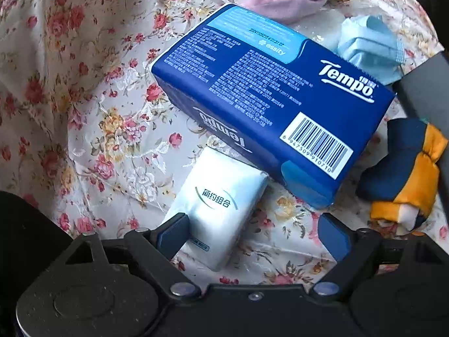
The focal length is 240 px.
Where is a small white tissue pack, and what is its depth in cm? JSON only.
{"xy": [218, 205], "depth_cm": 14.5}
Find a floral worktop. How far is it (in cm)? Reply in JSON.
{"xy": [74, 77], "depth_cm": 20.8}
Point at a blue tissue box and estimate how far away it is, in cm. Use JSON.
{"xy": [270, 100], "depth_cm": 14.2}
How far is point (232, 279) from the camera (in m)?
0.160
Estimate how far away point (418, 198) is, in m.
0.137
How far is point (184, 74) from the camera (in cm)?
15.2
